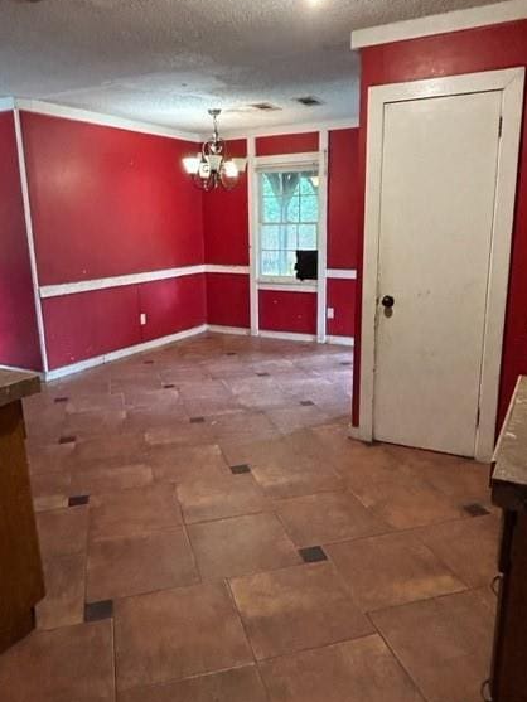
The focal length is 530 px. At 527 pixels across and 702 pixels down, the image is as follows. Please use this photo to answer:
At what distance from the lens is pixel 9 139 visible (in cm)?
454

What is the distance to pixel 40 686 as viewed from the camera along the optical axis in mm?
1641

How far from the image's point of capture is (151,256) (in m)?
6.06

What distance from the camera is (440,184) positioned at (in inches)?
117

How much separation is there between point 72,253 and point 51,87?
4.91ft

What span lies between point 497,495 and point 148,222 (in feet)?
18.2

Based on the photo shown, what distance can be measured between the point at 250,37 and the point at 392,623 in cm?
305

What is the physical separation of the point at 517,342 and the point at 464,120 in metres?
1.23

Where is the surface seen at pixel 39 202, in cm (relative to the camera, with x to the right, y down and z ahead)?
(-199, -132, 470)

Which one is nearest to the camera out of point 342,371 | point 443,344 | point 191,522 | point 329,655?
point 329,655

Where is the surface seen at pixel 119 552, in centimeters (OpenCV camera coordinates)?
(-64, 89, 233)

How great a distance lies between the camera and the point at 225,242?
6.76 metres

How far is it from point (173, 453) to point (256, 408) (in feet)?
3.14

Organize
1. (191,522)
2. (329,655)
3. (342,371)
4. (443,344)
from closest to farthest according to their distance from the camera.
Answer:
1. (329,655)
2. (191,522)
3. (443,344)
4. (342,371)

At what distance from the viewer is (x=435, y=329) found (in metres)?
3.16

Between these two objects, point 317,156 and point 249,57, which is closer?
point 249,57

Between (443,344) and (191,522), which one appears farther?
(443,344)

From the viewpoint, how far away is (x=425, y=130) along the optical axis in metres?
2.95

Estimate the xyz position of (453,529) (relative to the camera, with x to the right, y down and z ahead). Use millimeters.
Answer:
(879, 831, 2483)

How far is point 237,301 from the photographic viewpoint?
6854 mm

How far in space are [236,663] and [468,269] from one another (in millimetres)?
2309

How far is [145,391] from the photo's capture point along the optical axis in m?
4.61
